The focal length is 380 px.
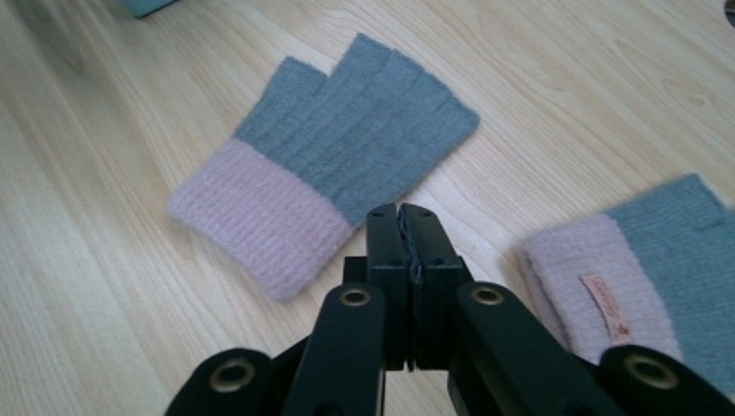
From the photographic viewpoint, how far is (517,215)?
0.20m

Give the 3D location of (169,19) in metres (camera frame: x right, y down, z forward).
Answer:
(-0.128, -0.122, 0.242)

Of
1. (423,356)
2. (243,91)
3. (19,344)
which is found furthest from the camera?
(243,91)

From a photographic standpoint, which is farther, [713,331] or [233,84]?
[233,84]

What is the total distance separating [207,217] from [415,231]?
141 millimetres

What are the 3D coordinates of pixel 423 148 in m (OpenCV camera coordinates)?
(0.032, -0.033, 0.211)

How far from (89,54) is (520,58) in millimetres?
271

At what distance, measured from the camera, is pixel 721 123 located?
0.23m

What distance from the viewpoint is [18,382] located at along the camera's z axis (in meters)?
0.17

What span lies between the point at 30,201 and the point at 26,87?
2.98 inches

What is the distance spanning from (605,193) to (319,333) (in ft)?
0.71

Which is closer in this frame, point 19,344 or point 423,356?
point 423,356

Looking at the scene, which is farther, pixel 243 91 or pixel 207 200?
pixel 243 91

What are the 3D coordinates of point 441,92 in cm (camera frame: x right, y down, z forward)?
(4.5, -7.0, 22.8)

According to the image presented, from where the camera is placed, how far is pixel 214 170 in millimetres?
194

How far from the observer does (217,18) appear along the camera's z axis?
0.24 m

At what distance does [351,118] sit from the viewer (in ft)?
0.69

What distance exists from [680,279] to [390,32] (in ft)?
0.71

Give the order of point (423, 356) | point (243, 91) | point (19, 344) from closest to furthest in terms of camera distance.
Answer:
point (423, 356), point (19, 344), point (243, 91)

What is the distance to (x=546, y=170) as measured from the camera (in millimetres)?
214

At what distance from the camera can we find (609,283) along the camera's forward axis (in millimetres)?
188

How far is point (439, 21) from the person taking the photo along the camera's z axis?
0.25 metres

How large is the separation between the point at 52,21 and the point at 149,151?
4.75 inches
